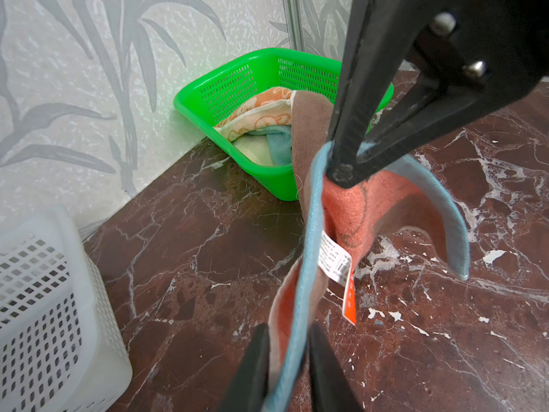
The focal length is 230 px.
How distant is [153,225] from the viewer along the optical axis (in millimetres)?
416

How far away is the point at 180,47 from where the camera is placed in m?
0.49

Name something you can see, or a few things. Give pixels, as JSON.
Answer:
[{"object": "green basket", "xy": [194, 103]}]

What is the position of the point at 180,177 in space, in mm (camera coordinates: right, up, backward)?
(-188, 53, -482)

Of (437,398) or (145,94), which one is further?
(145,94)

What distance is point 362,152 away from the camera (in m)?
0.10

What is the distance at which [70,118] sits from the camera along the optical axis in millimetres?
404

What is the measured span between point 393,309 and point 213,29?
61.6 centimetres

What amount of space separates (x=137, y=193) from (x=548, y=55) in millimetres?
588

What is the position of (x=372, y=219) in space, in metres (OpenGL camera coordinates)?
(0.060, -0.008, -0.136)

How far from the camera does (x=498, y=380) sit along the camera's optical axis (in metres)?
0.19

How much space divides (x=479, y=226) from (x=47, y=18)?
25.36 inches

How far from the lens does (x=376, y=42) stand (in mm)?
74

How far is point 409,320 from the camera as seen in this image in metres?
0.23

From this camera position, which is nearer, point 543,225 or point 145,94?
point 543,225

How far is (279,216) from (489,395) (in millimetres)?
282

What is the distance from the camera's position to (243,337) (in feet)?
0.88

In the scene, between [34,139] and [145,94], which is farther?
[145,94]
